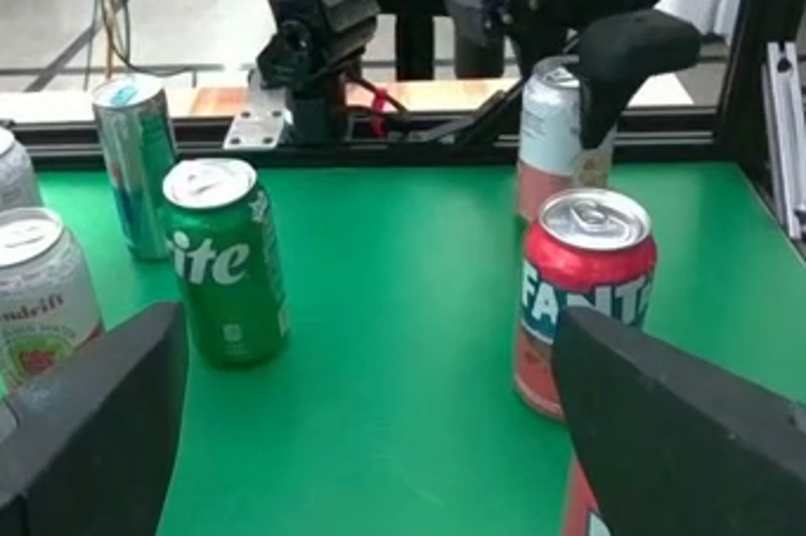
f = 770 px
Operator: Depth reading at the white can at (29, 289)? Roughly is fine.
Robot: ~41cm
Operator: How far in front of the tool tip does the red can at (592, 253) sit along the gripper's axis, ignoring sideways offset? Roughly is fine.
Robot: ~25cm
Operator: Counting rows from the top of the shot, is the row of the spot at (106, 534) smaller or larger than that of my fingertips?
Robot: larger
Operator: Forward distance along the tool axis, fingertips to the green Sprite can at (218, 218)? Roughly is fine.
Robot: ~30cm
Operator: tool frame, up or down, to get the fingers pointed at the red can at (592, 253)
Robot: down
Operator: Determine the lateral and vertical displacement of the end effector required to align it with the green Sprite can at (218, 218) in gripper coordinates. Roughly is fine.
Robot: left: 6cm / down: 10cm
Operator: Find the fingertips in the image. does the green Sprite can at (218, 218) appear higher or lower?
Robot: higher
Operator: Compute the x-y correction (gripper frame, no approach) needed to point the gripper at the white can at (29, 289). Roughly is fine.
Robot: left: 16cm / down: 13cm
